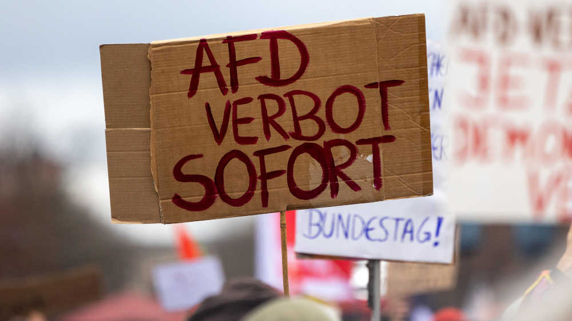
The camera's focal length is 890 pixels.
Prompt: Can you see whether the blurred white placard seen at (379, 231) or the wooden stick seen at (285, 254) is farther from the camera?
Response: The blurred white placard

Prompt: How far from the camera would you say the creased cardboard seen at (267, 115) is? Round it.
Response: 6 ft

